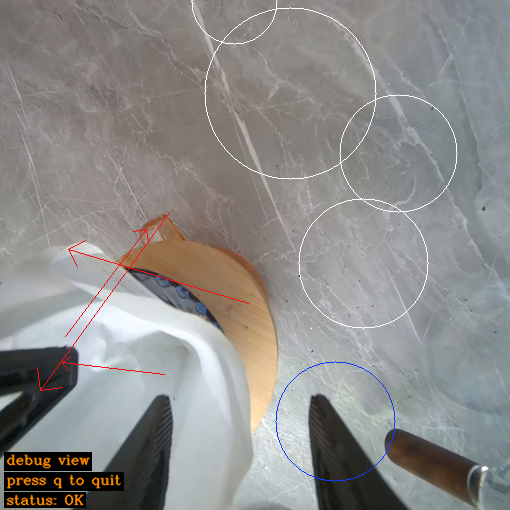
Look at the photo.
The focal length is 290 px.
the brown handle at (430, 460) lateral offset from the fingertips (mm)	116 right
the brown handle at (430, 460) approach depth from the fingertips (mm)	40
